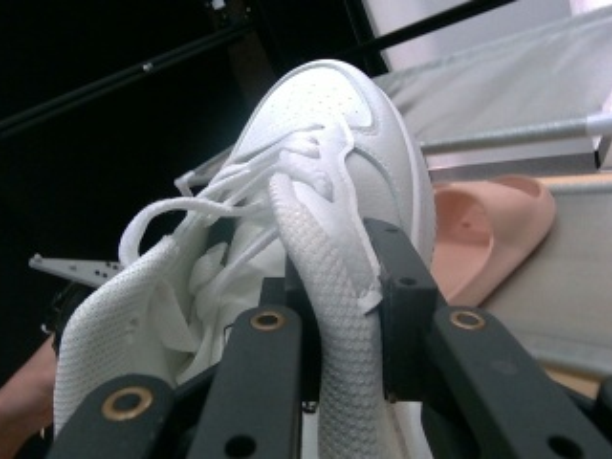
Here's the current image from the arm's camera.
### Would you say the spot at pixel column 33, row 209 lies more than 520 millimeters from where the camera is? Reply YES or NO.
YES

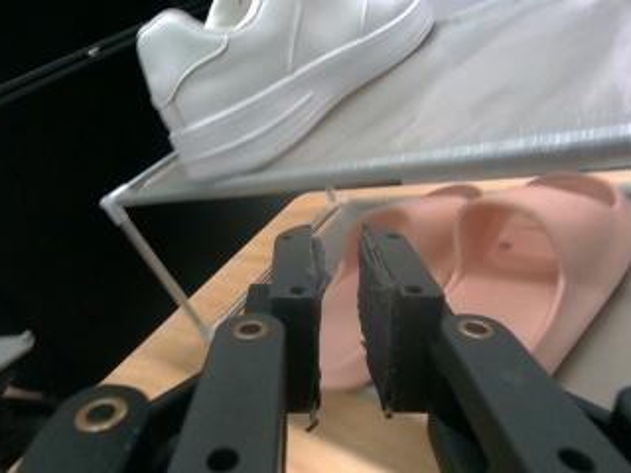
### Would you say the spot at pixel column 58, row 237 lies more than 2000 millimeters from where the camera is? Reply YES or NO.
NO

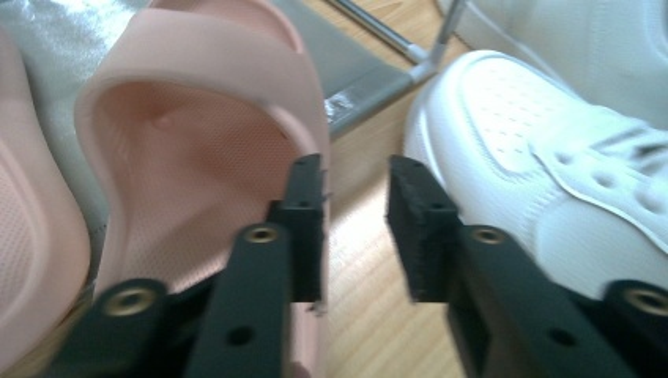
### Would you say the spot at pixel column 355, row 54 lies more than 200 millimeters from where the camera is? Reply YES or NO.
YES

